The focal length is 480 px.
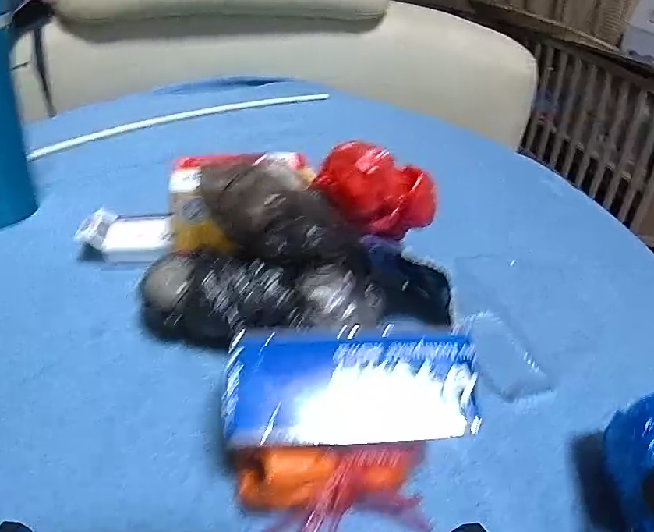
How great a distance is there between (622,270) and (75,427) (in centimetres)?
48.5

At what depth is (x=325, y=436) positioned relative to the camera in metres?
0.152

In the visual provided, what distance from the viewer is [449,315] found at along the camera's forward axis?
27.7 cm

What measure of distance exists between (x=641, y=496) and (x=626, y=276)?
312 millimetres

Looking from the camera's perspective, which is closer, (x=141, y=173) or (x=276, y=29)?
(x=141, y=173)

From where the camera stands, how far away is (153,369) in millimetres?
223

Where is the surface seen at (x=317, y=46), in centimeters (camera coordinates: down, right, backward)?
(-37.0, 0.0, -74.4)

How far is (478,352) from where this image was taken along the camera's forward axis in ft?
0.895

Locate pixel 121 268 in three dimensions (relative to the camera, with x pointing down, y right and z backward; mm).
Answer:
(-2, -131, -291)

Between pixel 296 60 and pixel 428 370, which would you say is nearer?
pixel 428 370

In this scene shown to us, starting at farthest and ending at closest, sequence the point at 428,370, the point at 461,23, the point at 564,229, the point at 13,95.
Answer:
the point at 461,23, the point at 564,229, the point at 13,95, the point at 428,370

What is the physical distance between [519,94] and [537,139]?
4.977 feet

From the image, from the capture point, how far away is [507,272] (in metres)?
0.359

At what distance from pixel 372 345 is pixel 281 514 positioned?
76 mm

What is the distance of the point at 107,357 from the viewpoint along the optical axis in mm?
224

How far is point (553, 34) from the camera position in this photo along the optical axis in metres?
1.909

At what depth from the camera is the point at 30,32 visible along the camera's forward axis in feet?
1.911

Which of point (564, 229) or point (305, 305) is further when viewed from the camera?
point (564, 229)

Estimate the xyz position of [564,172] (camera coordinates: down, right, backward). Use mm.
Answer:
(-501, 1128, -2062)

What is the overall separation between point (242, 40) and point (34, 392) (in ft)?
2.176

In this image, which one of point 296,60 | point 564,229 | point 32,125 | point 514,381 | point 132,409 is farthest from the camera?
point 296,60

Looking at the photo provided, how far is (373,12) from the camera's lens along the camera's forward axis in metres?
0.729

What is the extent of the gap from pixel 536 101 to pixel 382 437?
2451 millimetres
